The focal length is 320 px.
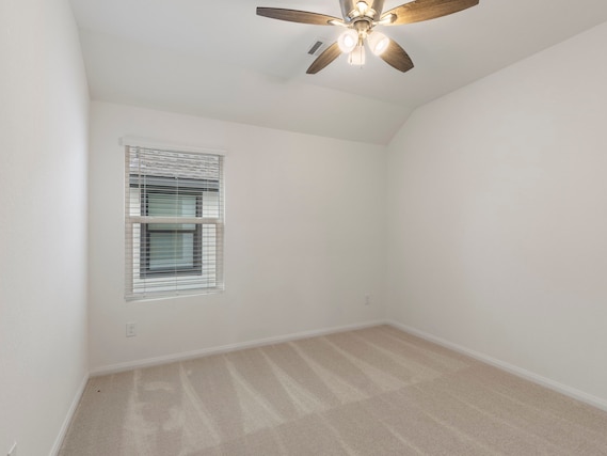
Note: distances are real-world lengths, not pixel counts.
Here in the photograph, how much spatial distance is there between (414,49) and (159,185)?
252 cm

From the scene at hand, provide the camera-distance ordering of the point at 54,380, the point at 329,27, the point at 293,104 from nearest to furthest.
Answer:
the point at 54,380
the point at 329,27
the point at 293,104

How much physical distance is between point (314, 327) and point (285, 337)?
379mm

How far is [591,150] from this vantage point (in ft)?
7.51

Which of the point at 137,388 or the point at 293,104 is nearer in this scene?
the point at 137,388

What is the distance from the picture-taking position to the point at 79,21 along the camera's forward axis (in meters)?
2.15

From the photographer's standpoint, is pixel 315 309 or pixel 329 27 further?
pixel 315 309

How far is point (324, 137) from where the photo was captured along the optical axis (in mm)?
3776

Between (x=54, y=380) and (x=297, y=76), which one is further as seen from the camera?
(x=297, y=76)

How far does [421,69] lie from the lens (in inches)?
112

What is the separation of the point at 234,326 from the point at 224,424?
4.15 ft

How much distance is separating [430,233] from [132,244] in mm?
3060

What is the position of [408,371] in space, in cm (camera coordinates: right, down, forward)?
(92, 126, 279)

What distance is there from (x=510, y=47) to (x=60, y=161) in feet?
10.7

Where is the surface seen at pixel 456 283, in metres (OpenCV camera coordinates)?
(1.58, 0.57, 3.26)

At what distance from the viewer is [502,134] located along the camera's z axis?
285 centimetres

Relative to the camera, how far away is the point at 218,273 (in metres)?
3.26

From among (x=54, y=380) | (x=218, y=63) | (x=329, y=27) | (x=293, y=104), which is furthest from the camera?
(x=293, y=104)

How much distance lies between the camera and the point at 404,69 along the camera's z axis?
228 centimetres

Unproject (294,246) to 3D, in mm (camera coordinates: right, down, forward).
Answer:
(-98, 207, 3600)

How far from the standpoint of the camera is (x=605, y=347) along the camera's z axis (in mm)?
2222

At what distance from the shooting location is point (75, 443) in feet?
6.07

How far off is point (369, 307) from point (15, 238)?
11.8 ft
